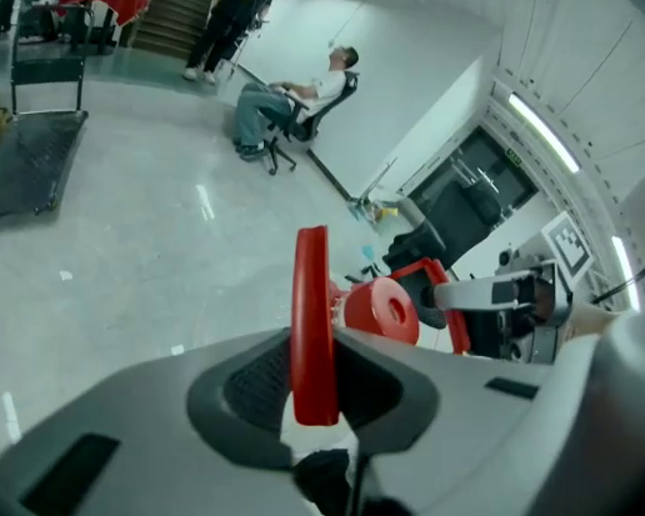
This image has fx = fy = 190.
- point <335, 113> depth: 2063 millimetres
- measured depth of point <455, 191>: 1020 millimetres
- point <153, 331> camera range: 548 millimetres
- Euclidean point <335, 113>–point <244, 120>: 1433 millimetres
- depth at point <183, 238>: 809 millimetres
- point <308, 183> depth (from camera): 1949 millimetres
